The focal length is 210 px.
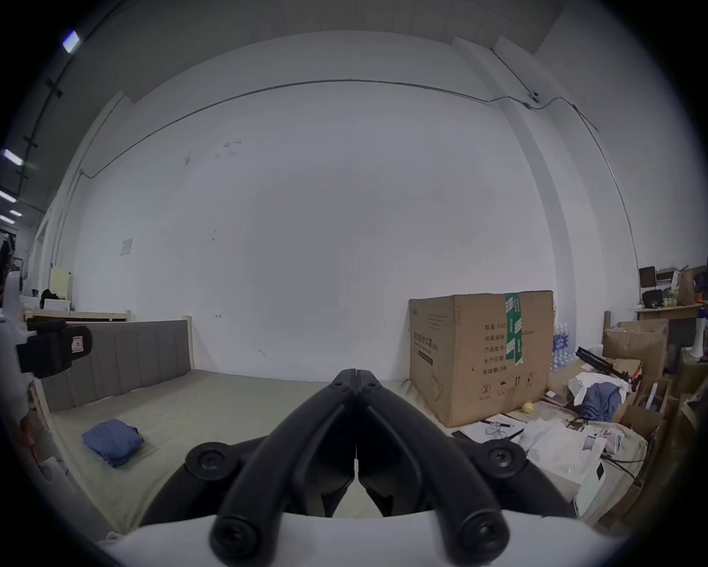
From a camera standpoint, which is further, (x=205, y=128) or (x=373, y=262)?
(x=205, y=128)

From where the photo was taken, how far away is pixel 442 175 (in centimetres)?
137.3

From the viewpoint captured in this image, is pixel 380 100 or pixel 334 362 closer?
pixel 334 362

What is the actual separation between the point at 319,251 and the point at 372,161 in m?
0.784

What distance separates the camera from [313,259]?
1284mm

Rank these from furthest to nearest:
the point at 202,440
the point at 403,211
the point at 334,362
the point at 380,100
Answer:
the point at 380,100 > the point at 403,211 > the point at 334,362 > the point at 202,440

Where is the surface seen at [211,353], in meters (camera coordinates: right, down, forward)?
(-0.993, 0.481, 1.196)

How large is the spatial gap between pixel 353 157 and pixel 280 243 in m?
0.822

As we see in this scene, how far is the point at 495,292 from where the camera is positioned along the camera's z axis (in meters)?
1.277

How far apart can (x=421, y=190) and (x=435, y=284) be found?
2.203 ft

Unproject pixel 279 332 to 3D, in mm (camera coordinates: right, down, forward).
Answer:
(-459, 298, 1230)

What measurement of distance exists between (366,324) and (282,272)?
1.998 ft

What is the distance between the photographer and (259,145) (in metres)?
1.380

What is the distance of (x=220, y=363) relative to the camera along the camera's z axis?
119.0 centimetres

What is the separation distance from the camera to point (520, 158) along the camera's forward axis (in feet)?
4.761

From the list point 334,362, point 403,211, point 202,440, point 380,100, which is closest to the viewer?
point 202,440

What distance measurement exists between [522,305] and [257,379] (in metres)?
1.457

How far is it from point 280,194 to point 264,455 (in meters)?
1.533

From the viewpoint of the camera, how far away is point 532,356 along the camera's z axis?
0.614 metres

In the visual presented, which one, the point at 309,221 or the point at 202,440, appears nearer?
the point at 202,440

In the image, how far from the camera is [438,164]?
138.5 centimetres

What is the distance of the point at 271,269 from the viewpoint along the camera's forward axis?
1271 millimetres

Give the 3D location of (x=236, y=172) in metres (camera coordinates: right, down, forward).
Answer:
(-0.930, -0.887, 1.350)
